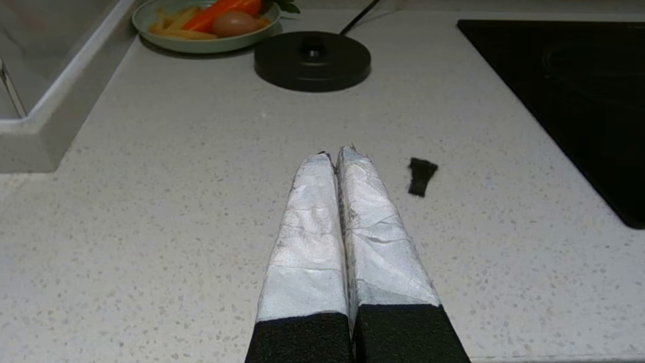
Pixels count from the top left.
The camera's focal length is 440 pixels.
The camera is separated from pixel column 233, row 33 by 55.1 cm.
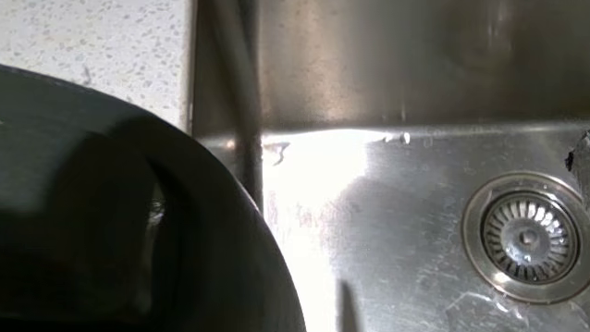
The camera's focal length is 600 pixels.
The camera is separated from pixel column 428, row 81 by 50.7 cm.
